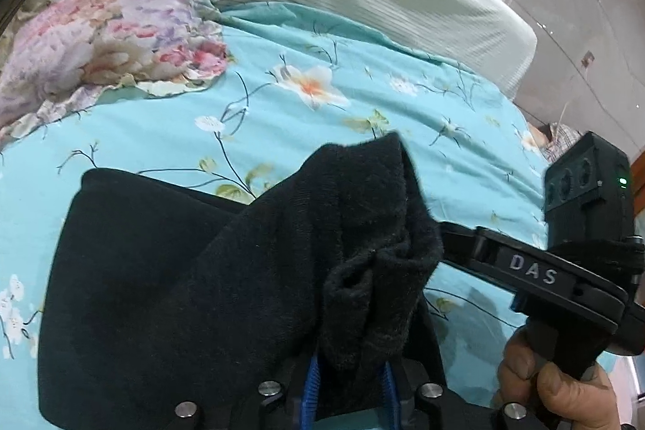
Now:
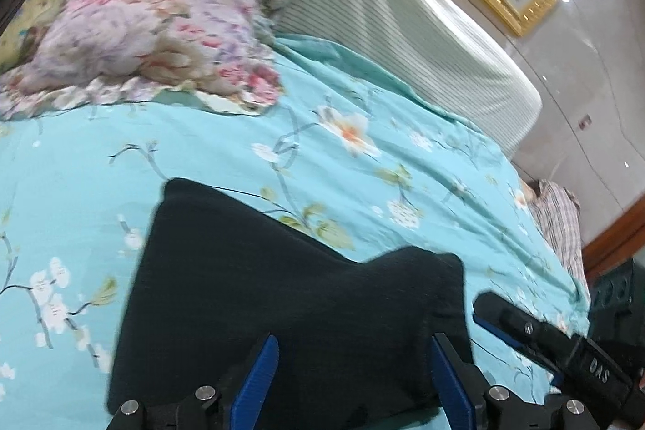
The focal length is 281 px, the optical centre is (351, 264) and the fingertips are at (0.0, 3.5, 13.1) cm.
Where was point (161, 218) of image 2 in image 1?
[72, 210]
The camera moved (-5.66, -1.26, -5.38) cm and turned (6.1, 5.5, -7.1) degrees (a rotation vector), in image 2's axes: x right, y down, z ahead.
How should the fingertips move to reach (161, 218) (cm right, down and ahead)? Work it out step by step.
In image 1: (72, 210)
Lens distortion: too large to triangulate
Estimated depth ≈ 14.6 cm
Right of the camera ≈ -12.0 cm
Down from the camera ≈ -2.9 cm
Offset = (right, down, depth) − fingertips = (-12.0, -2.9, 14.6) − (0.0, 3.5, 13.1) = (-12.0, -6.4, 1.5) cm
Is that point where the fingertips would close? no
